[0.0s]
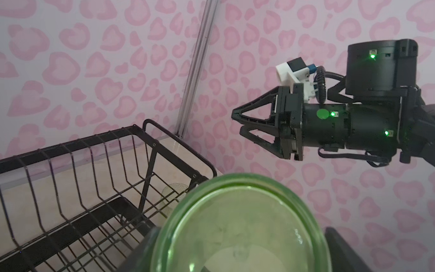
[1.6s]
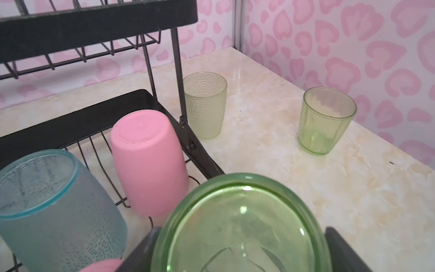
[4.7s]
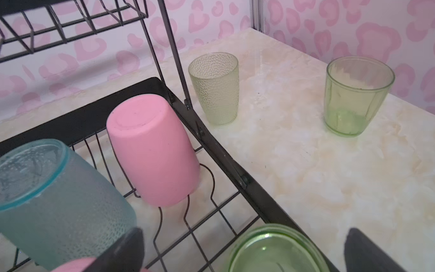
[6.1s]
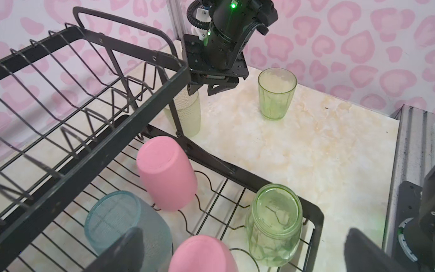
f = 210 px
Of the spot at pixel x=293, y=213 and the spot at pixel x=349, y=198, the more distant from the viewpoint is the spot at pixel x=349, y=198.
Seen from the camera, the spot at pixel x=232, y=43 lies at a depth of 27.5 cm.
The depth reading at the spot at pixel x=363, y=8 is 41.4 cm.
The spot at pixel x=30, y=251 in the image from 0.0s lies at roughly 38.8 cm from the camera.
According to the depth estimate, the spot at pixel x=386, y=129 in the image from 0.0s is 22.9 cm from the camera.
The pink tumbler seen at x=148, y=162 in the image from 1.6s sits 22.7 cm from the camera.
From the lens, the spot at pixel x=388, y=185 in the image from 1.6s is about 32.1 cm away.
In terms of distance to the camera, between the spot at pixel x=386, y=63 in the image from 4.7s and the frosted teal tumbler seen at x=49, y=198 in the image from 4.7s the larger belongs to the spot at pixel x=386, y=63 in the image from 4.7s.
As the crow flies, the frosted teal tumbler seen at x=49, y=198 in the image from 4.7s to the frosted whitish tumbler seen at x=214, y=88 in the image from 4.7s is 20.8 cm.
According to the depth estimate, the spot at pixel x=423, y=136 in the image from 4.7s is 28.6 cm from the camera.
